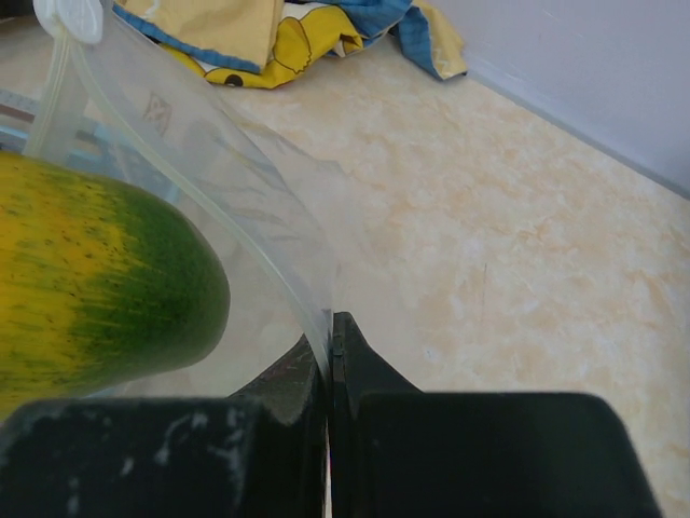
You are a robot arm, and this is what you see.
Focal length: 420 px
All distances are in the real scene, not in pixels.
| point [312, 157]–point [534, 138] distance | 288 mm |
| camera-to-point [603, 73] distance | 502 mm |
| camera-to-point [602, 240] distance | 496 mm |
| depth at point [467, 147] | 483 mm |
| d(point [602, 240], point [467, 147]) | 196 mm |
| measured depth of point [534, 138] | 519 mm |
